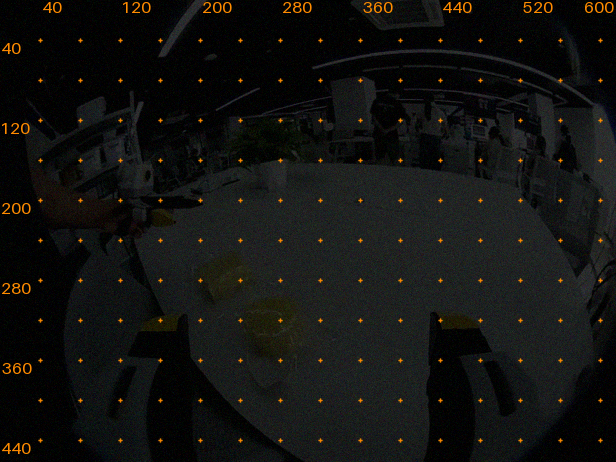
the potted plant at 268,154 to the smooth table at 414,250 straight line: 69.9 cm.
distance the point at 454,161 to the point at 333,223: 287.0 cm.
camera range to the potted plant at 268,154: 82.2 cm.
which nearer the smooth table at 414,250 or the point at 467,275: The point at 467,275.
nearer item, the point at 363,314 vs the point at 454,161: The point at 363,314.
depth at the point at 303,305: 28.7 cm.
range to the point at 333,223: 51.5 cm.
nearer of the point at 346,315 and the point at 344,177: The point at 346,315.
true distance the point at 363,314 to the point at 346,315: 2.4 cm.
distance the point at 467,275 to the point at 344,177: 75.6 cm.
